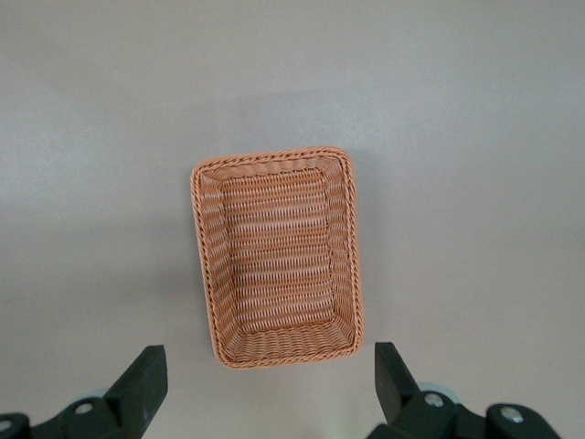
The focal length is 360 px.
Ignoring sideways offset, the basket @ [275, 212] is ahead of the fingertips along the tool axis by 43.8 centimetres.
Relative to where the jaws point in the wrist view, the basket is 2.3 centimetres up.
